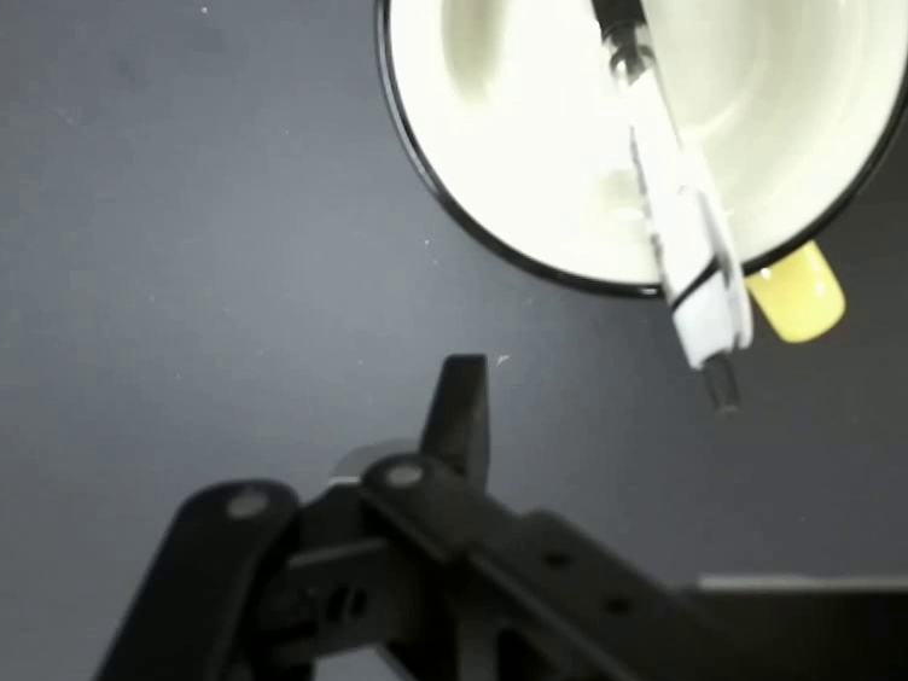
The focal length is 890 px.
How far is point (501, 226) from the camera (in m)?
0.17
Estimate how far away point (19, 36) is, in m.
0.24
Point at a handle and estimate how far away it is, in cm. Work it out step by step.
Position in the image: (798, 294)
Edges: (765, 316), (835, 277)
Apparent size = √((835 − 765)² + (316 − 277)²) = 80 px
Actual size ≈ 1.7 cm
Distance from the camera = focal length × actual size ÷ apparent size = 890 × 1.7 ÷ 80 = 18.9 cm
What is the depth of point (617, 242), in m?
0.17
